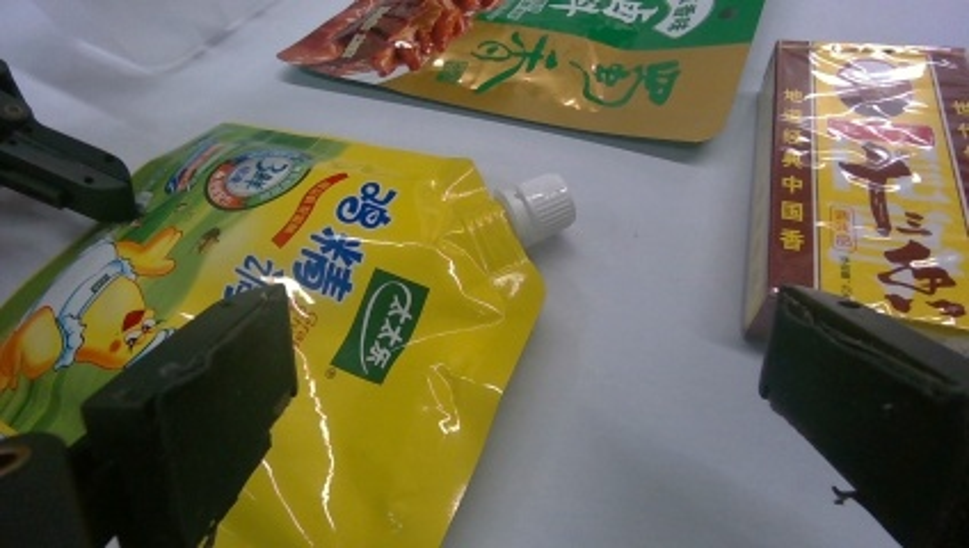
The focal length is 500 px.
Check whether the white cap at column 538, row 208 measures more than 4 cm from side to side.
No.

camera to the white cap at column 538, row 208 distance pls
In cm, please. Round it.
16 cm.

Checking: how far is the brown-red box at column 869, row 195 from my camera right now (cm)? Round it.
14 cm.

